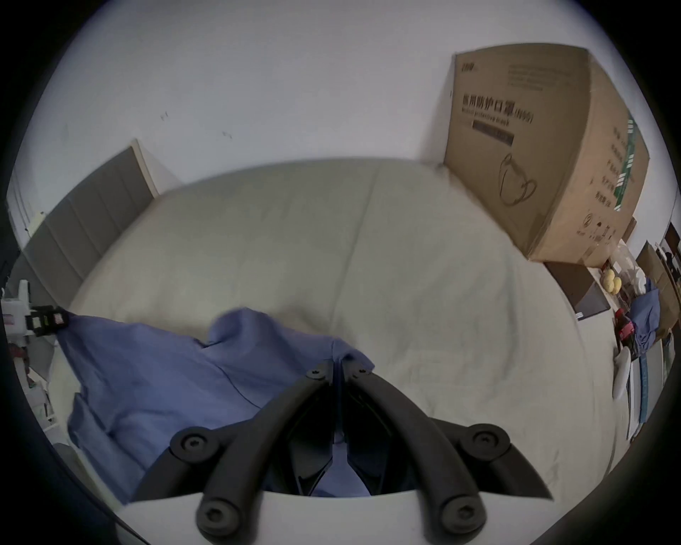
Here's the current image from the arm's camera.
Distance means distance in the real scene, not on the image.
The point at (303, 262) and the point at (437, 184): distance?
47.8 centimeters
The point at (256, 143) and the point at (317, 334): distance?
81.7 centimeters
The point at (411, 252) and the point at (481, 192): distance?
37.8 centimeters
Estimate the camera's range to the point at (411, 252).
32.6 centimeters
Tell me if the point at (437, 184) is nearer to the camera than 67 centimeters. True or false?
True
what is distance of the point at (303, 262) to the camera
31.7 centimeters
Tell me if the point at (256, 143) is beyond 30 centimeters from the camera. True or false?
True
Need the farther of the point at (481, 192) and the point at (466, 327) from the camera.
The point at (481, 192)
